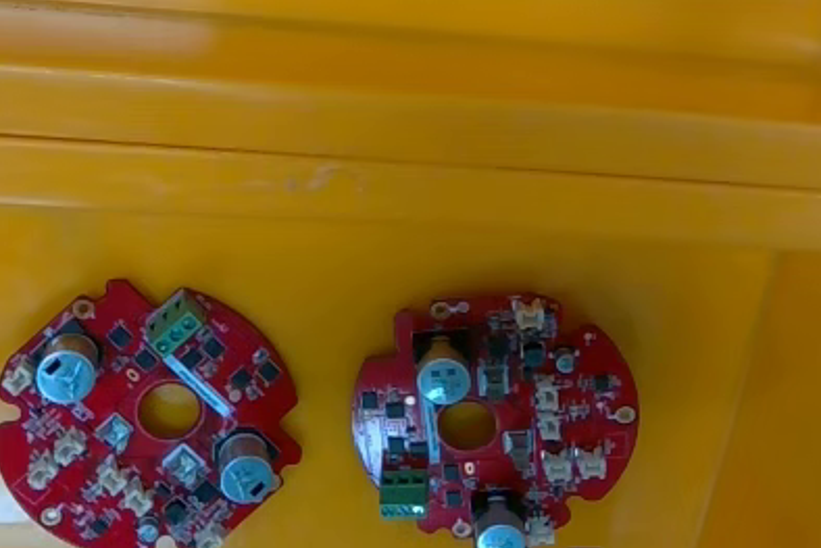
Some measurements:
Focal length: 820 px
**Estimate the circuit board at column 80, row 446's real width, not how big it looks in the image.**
roughly 9.1 centimetres

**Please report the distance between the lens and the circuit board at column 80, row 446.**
The depth is 25.0 centimetres.

